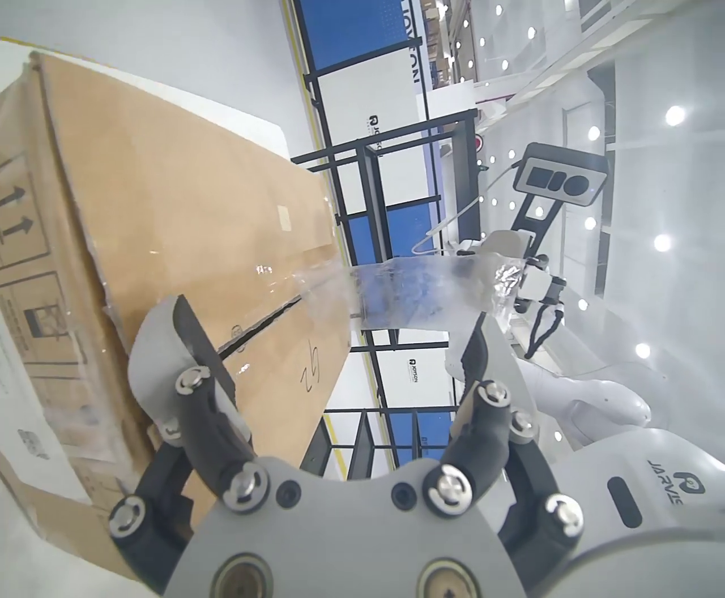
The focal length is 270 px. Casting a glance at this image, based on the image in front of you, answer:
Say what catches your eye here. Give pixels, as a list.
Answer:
- clear tape (408,297)

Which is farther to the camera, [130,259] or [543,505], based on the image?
[130,259]

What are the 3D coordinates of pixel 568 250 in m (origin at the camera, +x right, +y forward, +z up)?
(3.969, 4.684, 0.959)

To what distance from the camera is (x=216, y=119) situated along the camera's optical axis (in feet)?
1.302

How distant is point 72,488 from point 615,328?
19.829 feet

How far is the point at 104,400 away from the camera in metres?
0.092

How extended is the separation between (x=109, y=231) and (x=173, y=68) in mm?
1538

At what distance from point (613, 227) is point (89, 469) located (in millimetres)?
5939

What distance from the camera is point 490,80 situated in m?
3.997

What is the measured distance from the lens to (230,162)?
0.150m

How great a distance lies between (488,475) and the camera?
6.1 centimetres

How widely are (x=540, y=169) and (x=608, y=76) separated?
18.934ft

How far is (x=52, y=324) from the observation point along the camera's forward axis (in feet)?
0.286

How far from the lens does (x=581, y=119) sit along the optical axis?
387.5 cm

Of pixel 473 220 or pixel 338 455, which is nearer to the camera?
pixel 473 220

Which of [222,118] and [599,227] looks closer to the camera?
[222,118]

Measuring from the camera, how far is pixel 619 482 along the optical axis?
0.332 m

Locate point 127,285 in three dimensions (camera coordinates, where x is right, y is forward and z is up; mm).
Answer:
(-74, 89, 6)
